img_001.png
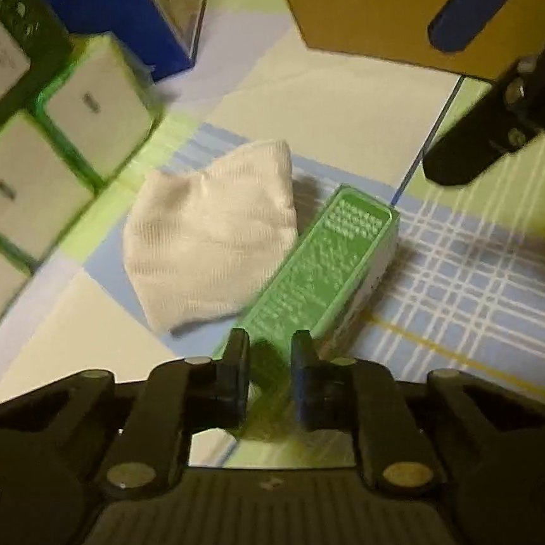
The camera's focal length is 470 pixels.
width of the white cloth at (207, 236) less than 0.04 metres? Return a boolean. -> False
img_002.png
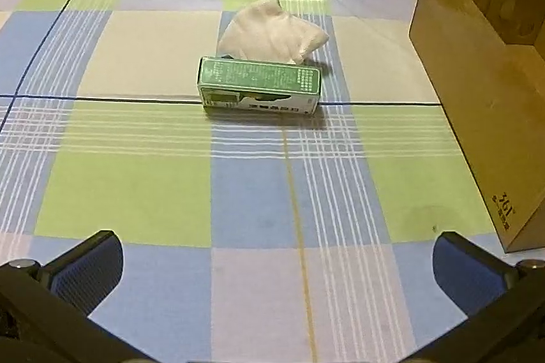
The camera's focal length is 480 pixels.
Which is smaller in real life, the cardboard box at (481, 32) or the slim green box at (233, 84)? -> The slim green box
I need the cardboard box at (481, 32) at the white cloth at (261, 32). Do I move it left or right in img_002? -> Left
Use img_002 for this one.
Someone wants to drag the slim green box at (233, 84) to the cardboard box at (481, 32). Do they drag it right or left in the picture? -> Right
